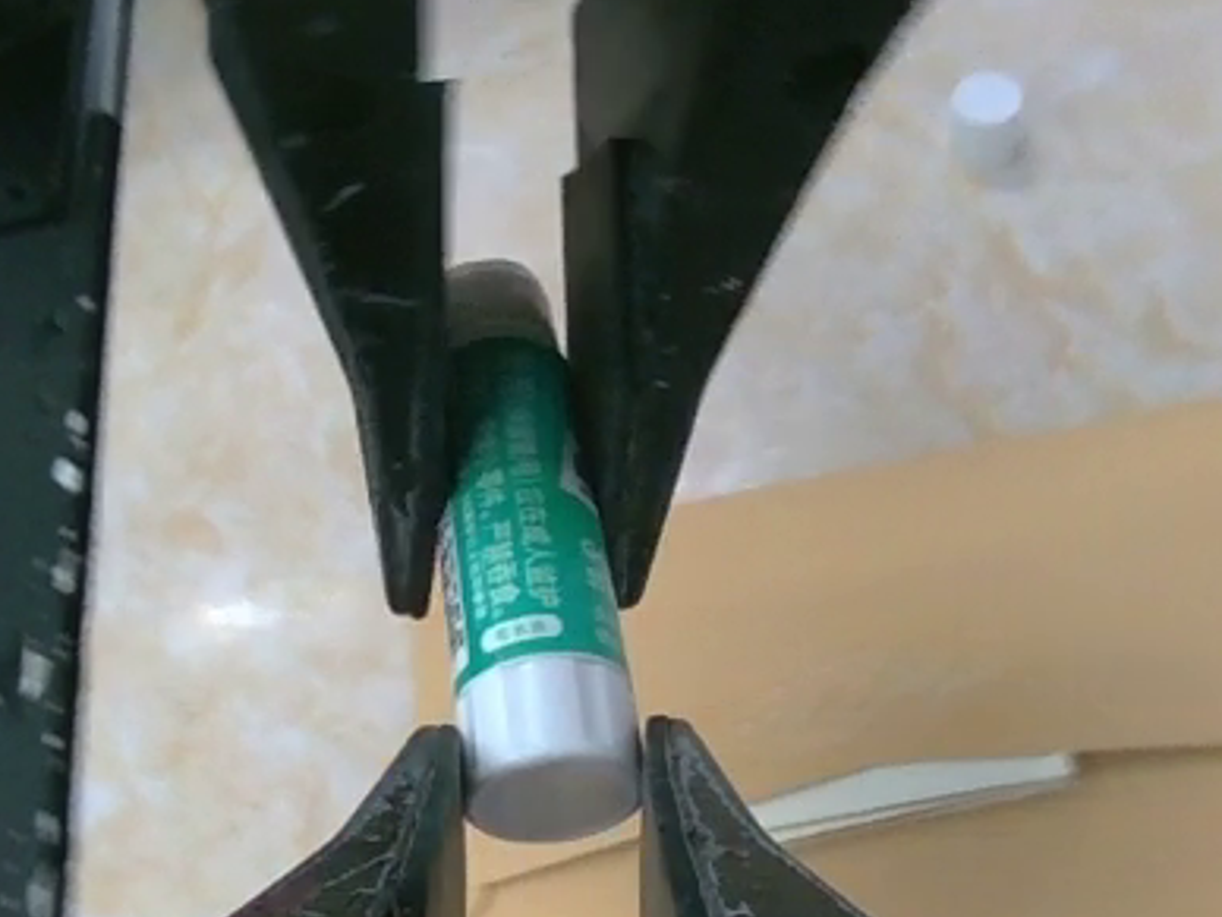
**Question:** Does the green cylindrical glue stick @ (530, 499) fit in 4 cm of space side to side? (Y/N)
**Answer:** Y

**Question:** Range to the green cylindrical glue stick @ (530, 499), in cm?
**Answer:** approximately 15.2 cm

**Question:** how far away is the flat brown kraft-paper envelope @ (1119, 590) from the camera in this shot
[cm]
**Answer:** approximately 33.2 cm

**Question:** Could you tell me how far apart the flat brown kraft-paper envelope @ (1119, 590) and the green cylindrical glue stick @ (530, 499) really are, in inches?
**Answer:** approximately 8.9 in

